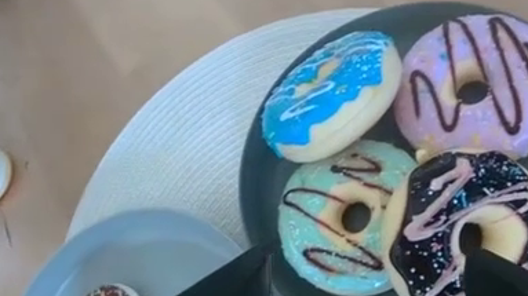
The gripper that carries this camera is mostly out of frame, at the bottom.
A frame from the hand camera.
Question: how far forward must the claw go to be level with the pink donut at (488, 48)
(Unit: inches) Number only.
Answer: 5.8

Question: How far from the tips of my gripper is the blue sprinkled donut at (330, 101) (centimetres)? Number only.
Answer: 12.4

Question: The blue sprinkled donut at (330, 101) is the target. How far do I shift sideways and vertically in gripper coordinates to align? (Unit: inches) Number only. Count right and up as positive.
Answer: -0.4, 1.1

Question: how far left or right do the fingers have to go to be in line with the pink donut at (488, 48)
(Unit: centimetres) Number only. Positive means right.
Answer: 7.1

